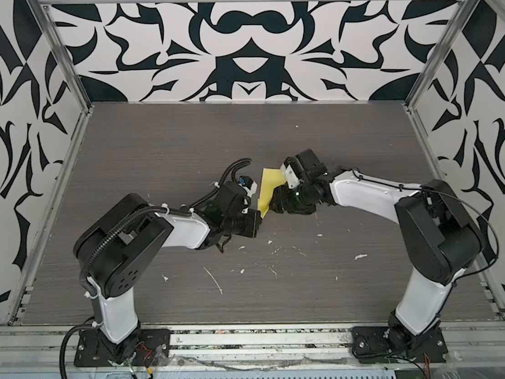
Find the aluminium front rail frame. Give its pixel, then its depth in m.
(487, 346), 0.769 m
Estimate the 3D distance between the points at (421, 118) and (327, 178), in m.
0.755
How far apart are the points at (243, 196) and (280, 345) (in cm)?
34.0
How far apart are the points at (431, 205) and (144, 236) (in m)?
0.451
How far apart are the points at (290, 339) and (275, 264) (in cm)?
17.0
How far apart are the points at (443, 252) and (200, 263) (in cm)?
56.9
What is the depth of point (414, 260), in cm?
52.8
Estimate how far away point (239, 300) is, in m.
0.827
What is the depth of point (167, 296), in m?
0.839
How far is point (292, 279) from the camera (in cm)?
85.6
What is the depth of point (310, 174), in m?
0.776
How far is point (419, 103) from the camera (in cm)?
125.7
